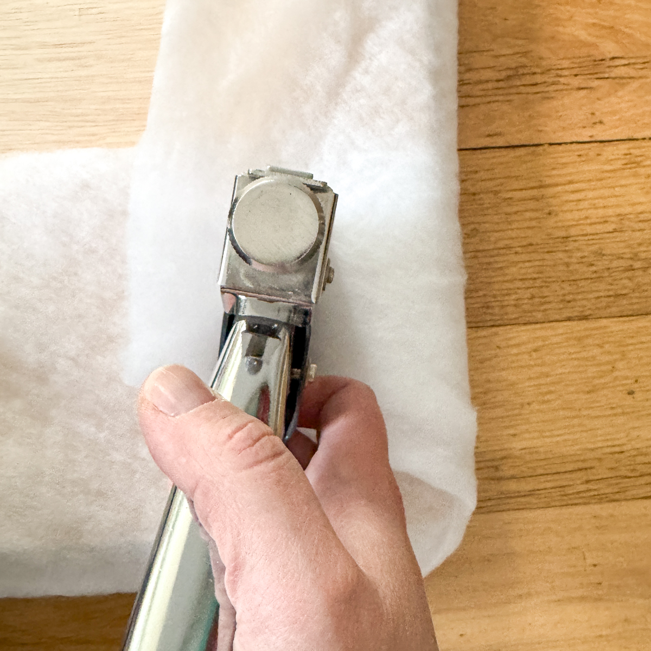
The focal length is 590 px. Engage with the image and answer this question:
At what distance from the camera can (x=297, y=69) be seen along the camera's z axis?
268 mm

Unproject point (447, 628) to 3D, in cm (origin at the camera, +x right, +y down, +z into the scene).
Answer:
(6, 14, 27)

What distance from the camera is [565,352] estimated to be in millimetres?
277

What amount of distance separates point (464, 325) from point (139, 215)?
15 cm

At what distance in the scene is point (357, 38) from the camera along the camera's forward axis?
271 mm

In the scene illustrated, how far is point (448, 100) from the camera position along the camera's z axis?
28 cm

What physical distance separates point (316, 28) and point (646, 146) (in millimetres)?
169

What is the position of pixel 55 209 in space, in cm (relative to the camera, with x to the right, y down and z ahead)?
(-12, -5, 25)

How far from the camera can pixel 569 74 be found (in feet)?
0.95

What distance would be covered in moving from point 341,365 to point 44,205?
0.15 meters

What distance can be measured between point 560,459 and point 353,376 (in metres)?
0.11

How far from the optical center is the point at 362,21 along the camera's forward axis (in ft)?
0.89

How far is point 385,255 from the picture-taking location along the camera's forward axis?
0.85ft

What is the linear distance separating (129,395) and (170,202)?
8 cm

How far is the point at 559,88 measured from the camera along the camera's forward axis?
287mm

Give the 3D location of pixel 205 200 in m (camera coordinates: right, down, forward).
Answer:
(-0.05, -0.05, 0.25)

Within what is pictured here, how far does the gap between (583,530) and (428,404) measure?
10 centimetres

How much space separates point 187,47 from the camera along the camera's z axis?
262mm
